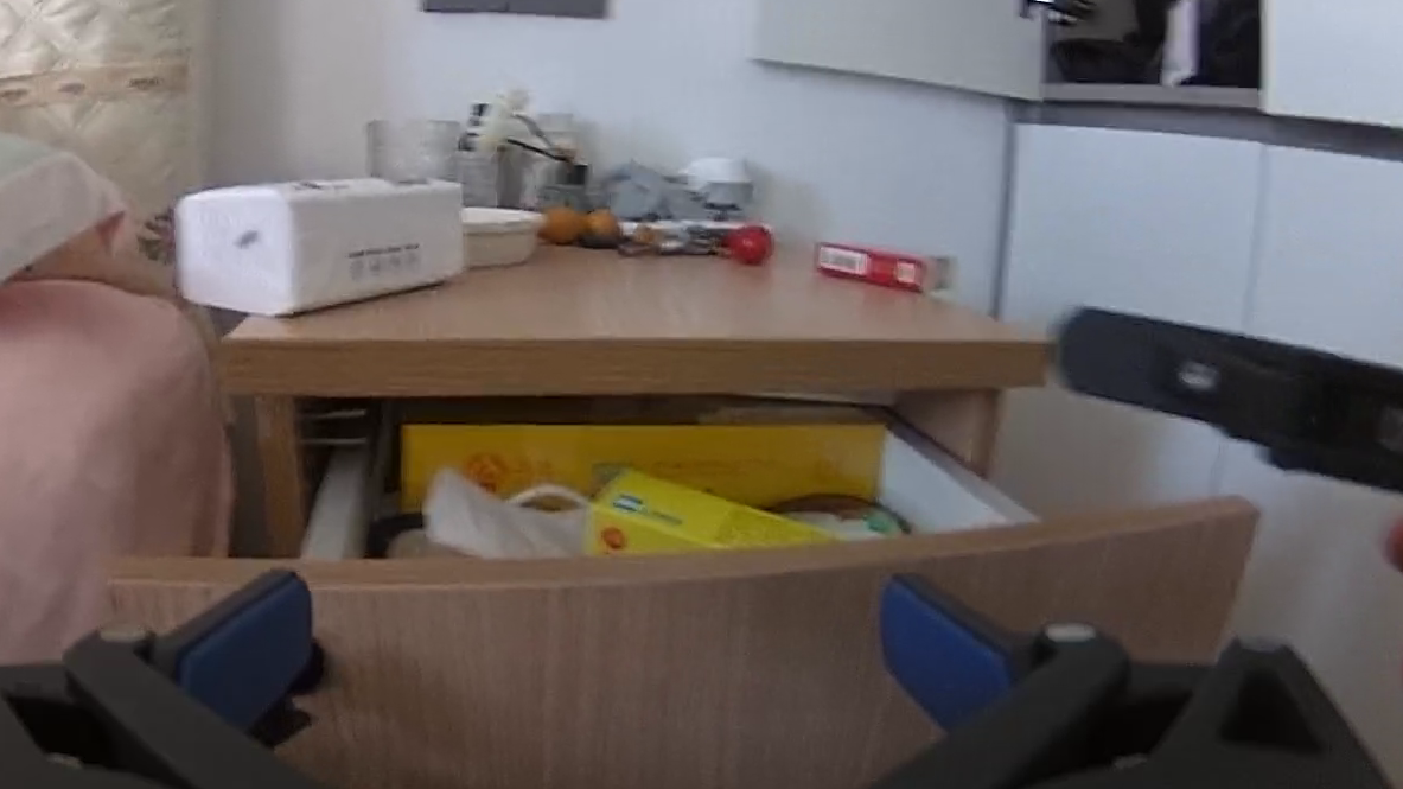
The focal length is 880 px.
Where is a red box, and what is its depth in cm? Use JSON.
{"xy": [846, 262], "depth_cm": 57.2}
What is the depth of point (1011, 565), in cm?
24.5
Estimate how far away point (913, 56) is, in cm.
81.4
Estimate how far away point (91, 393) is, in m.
0.398
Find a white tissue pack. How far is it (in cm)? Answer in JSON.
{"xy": [299, 246], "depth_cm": 37.4}
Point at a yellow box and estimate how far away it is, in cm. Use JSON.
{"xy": [753, 465], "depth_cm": 47.0}
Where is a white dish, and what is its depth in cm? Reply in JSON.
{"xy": [503, 235], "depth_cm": 55.9}
